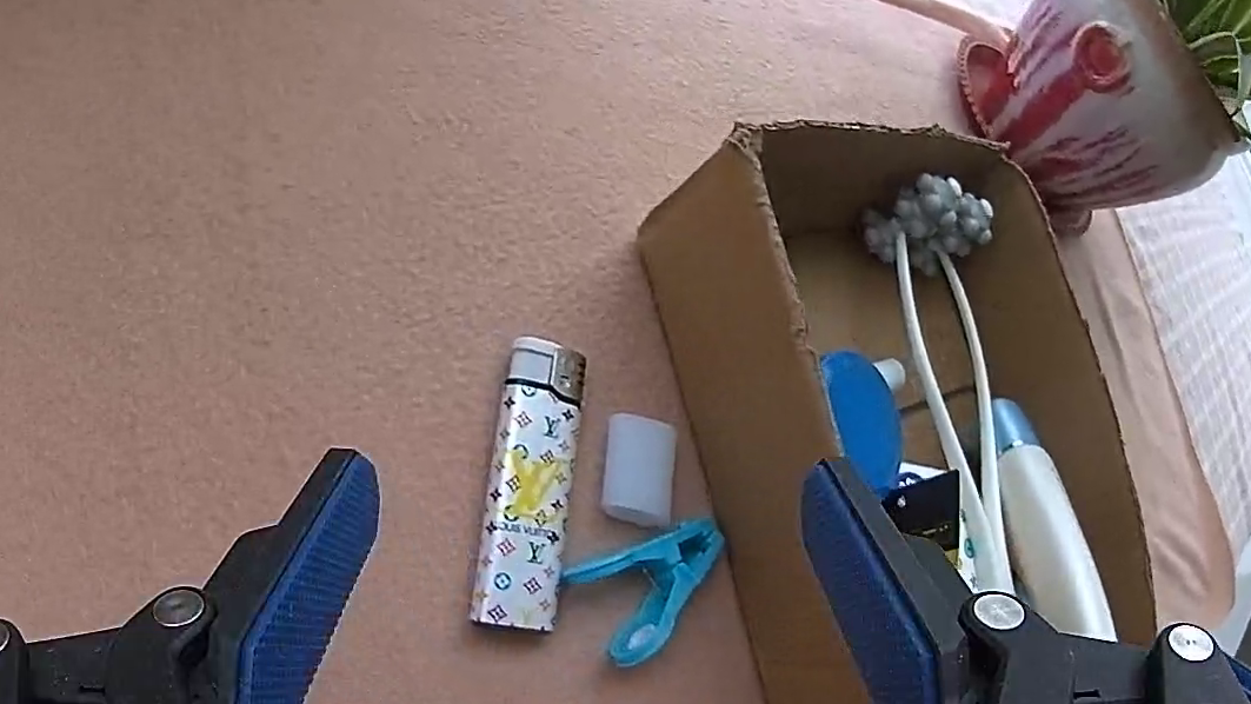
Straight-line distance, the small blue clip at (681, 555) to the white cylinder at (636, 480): 0.028 m.
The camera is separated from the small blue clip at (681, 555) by 0.200 m.
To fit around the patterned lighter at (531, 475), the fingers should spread 0.022 m.
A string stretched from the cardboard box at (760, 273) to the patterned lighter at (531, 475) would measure 0.080 m.
